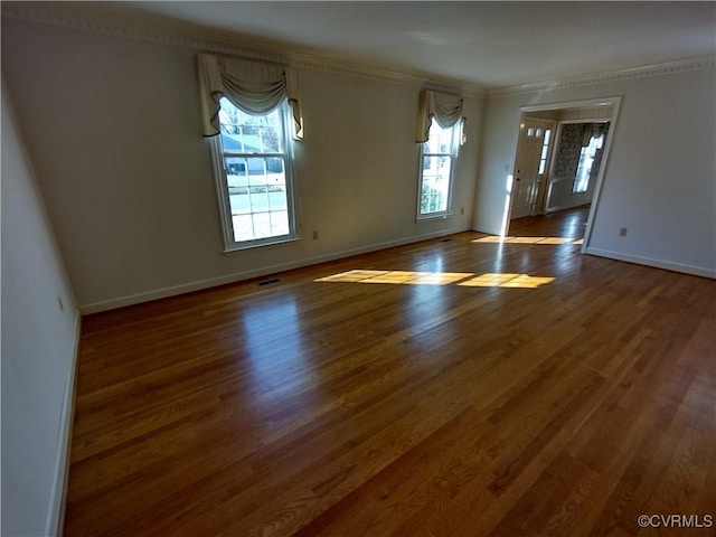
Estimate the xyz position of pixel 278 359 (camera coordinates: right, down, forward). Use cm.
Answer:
(-56, 64, 232)

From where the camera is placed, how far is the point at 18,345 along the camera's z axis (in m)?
1.31

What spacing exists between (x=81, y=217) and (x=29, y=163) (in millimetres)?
488

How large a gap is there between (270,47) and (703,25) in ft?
12.0

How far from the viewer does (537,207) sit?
766 centimetres

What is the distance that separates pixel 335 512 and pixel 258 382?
97 cm

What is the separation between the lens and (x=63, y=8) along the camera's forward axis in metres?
2.34

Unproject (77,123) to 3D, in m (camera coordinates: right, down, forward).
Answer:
(-2.19, -1.13, 2.59)

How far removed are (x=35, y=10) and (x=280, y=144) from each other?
1989 mm

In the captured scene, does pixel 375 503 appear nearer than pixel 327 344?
Yes

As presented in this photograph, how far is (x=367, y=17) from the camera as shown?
2539 millimetres

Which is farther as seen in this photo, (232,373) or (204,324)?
(204,324)

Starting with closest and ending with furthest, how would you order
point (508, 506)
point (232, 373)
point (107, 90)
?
point (508, 506), point (232, 373), point (107, 90)

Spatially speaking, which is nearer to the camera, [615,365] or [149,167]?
[615,365]

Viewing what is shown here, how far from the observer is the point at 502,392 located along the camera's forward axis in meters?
1.99

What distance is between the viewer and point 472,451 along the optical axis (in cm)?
160

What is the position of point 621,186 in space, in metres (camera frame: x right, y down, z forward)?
(3.44, -1.07, 4.31)

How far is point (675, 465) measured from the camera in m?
1.54

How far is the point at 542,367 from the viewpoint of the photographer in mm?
2221

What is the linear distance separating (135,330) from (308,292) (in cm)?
152

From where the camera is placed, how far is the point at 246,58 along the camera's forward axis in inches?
126

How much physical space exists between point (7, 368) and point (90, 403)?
37.9 inches

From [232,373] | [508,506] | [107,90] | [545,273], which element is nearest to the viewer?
[508,506]
